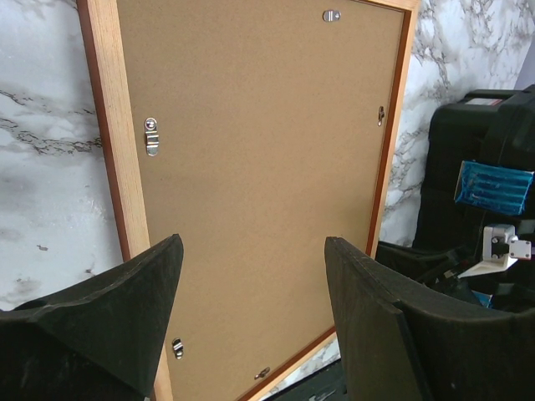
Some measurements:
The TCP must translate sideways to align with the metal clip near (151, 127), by 68 millimetres left.
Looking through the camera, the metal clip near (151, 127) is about 207 millimetres away.
